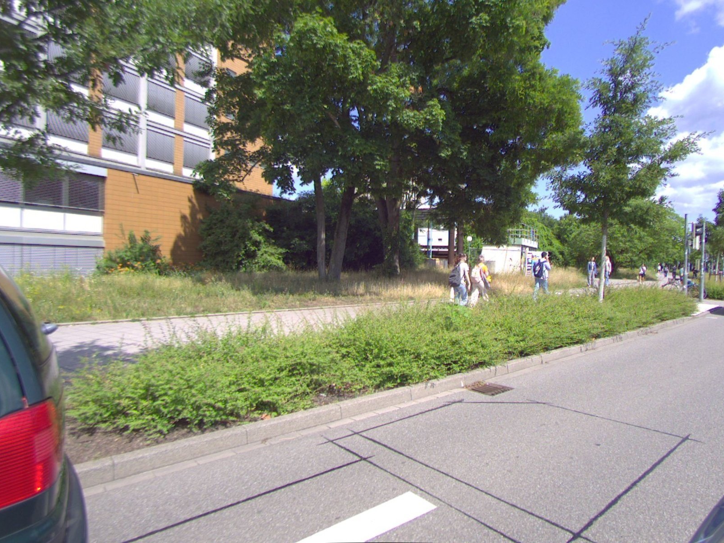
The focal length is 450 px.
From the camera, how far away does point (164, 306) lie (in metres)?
10.6

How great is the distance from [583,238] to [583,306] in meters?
39.5

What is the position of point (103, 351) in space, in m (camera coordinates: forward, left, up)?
(6.72, 3.73, -1.12)

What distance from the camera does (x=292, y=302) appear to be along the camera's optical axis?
12403 mm

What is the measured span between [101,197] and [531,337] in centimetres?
1906

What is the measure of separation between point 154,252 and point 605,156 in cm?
1882

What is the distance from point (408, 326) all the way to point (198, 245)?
19.6 meters

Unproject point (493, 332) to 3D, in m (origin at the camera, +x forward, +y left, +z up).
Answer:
(6.82, -2.03, -0.91)

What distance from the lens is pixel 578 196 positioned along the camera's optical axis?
36.4 feet

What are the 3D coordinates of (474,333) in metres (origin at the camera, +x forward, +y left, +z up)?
(6.42, -1.64, -0.86)

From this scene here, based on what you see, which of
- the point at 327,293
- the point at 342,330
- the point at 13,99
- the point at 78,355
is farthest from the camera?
the point at 327,293

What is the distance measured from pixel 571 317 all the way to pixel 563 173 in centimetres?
461

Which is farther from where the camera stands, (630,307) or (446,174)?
(446,174)

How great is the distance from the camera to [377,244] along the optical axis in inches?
1061

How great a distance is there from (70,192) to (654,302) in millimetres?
21003

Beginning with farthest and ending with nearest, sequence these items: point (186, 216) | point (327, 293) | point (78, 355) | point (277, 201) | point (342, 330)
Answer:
1. point (277, 201)
2. point (186, 216)
3. point (327, 293)
4. point (78, 355)
5. point (342, 330)

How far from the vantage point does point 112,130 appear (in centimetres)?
454

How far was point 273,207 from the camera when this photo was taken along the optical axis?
87.0ft

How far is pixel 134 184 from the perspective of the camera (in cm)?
2058

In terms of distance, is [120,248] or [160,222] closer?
[120,248]

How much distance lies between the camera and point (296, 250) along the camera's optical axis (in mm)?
25601

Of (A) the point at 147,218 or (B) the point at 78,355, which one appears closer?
(B) the point at 78,355

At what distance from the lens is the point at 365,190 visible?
15.7 metres
